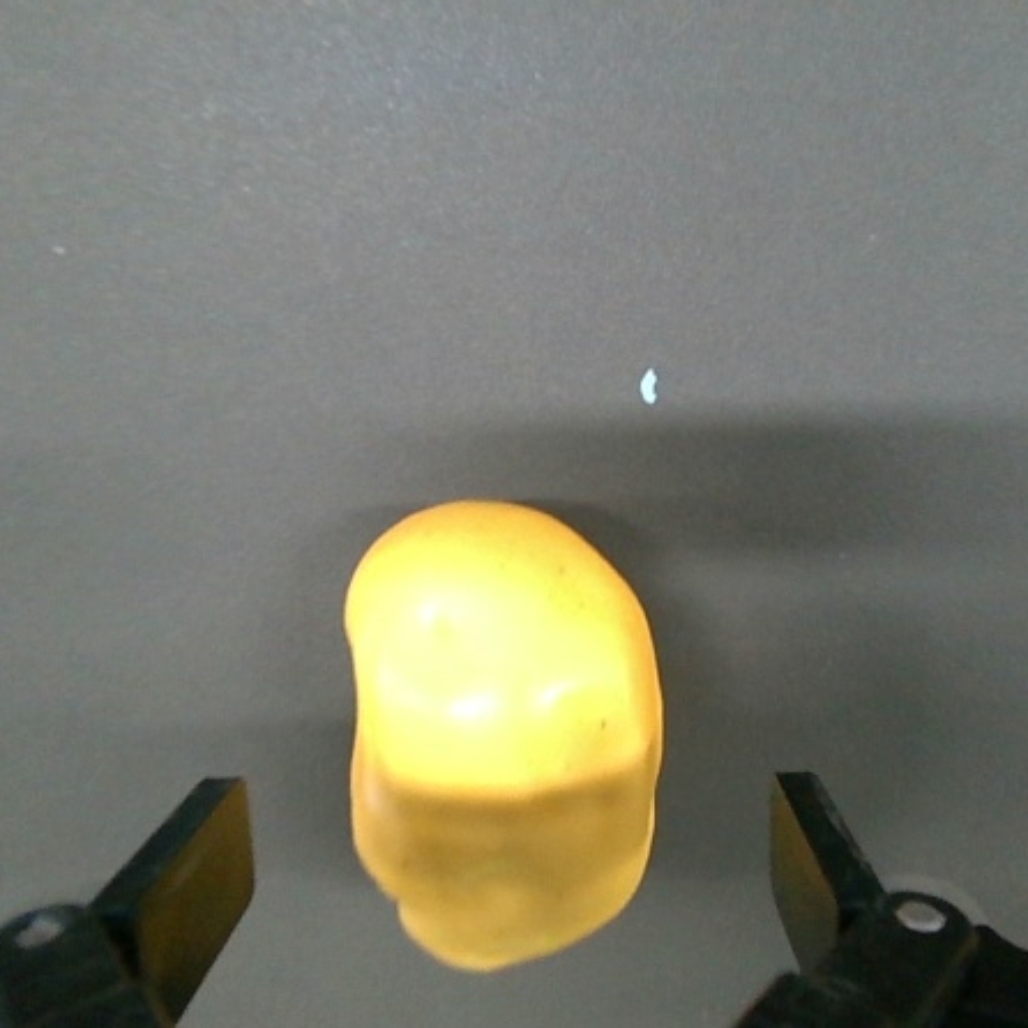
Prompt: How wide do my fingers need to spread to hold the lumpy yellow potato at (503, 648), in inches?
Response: About 2.2 in across.

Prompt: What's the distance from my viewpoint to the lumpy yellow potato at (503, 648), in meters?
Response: 0.153 m from the camera.

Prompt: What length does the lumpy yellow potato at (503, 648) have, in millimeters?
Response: Around 86 mm long.

